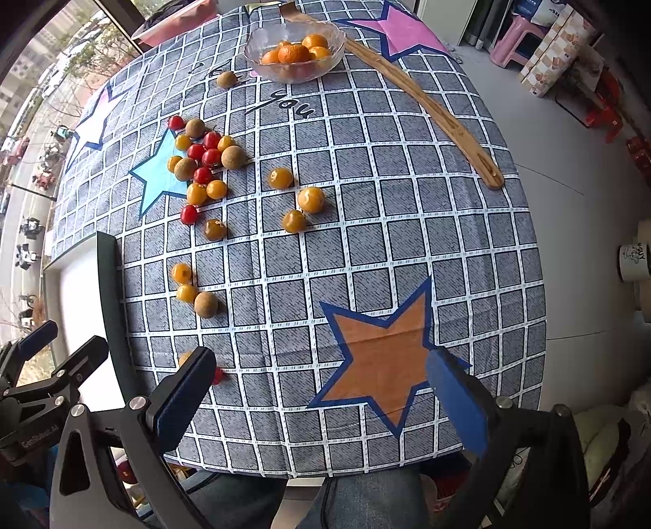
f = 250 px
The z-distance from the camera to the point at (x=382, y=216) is 23.4 centimeters.
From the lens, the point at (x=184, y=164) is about 22.9 centimeters away.
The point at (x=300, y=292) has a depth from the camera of 23.7 centimeters.
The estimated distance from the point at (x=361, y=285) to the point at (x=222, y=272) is 13.9 centimeters.
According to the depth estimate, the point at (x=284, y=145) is 24.4 centimeters from the camera.
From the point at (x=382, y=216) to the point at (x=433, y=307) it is 10.2 centimeters.
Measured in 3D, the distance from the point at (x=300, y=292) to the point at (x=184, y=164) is 19.4 centimeters.
